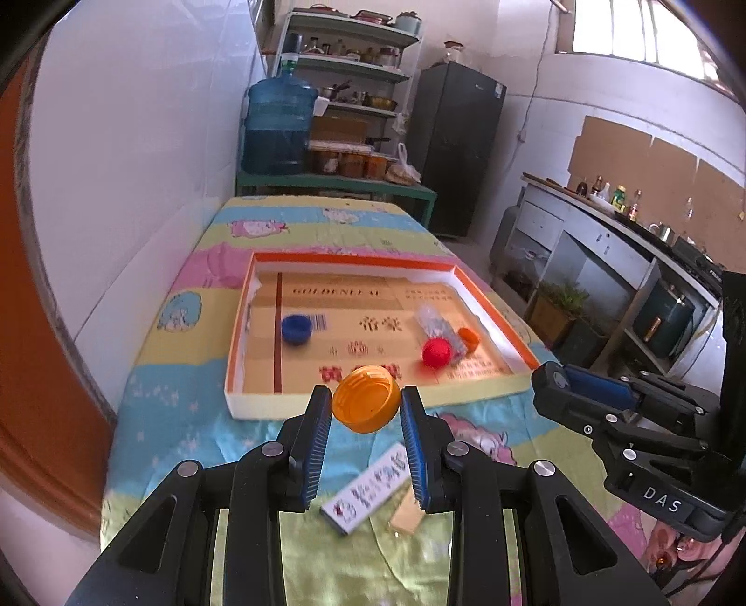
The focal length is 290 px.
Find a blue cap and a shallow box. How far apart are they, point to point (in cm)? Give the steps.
Blue cap: at (296, 327), depth: about 27.3 cm
Shallow box: at (342, 330), depth: about 29.9 cm
Offset across the image: about 4.3 cm
Depth offset = 29.9 - 27.3 = 2.6 cm
Total distance = sqrt(offset across the image^2 + depth offset^2) = sqrt(4.3^2 + 2.6^2) = 5.0 cm
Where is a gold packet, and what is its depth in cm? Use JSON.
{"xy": [407, 513], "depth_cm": 15.0}
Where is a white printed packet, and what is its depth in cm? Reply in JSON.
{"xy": [369, 487], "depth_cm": 16.7}
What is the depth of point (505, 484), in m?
0.06
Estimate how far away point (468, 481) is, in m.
0.06
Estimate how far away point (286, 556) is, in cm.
12.5
